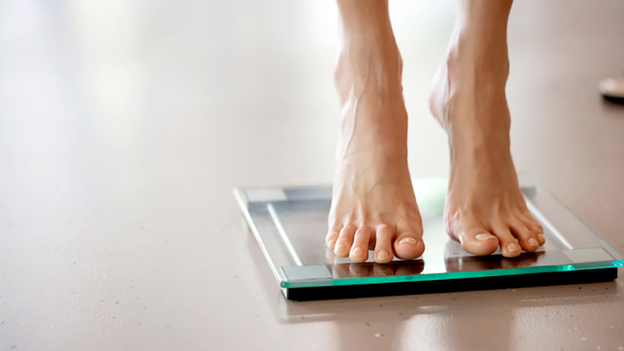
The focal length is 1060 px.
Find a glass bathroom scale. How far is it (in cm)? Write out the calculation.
Pixel: (440, 261)
Opposite edges: (256, 236), (621, 258)
Span in pixels = sqrt((621 - 256)^2 + (258 - 236)^2) = 366 px
Actual span: about 32.0 cm
Depth = focal length * actual span / span in pixels = 1060 * 32.0 / 366 = 92.7 cm
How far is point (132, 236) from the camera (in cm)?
100.0
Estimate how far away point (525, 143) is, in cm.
130.9
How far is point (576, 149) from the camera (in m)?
1.276
